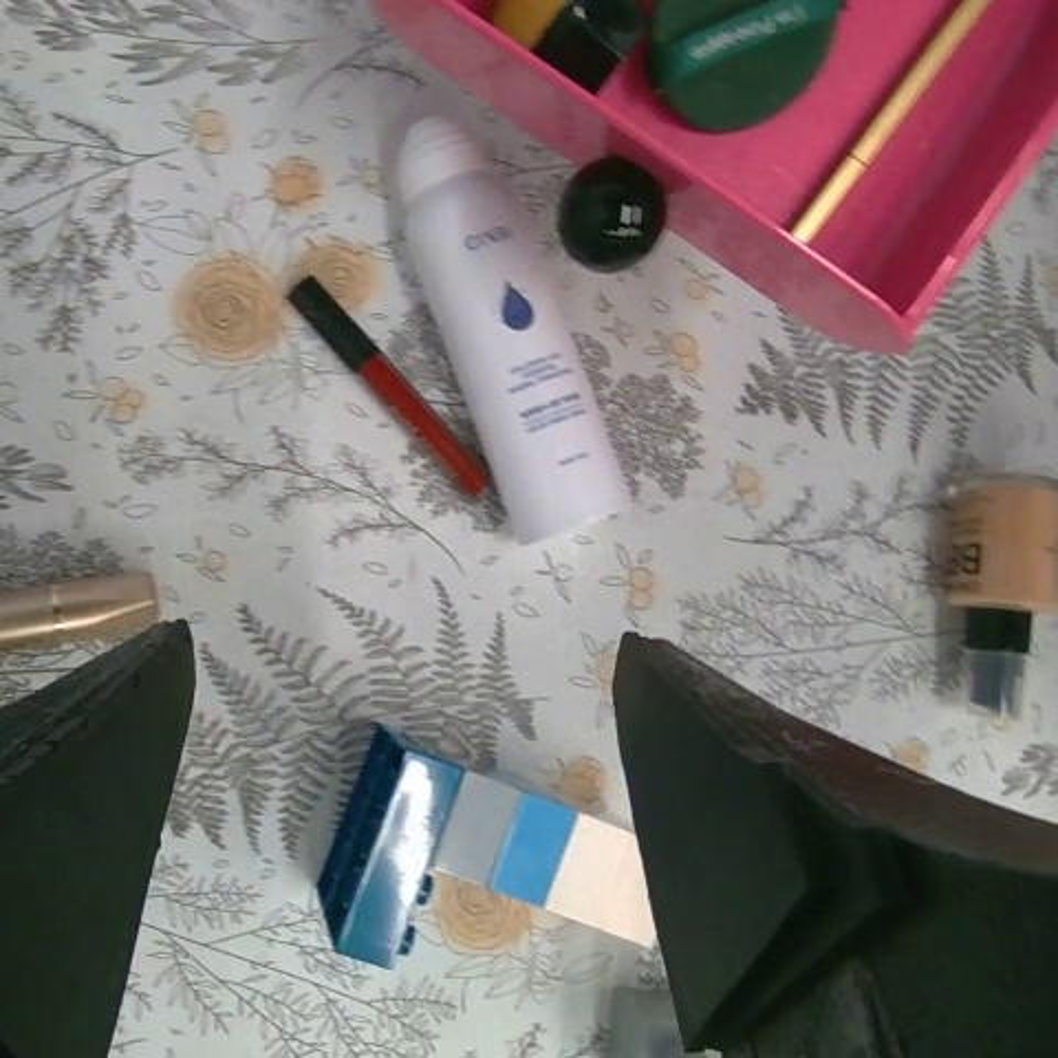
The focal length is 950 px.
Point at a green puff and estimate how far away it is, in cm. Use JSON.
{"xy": [739, 49], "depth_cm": 25.5}
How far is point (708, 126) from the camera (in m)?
0.27
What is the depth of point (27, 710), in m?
0.11
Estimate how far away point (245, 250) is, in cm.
35.3
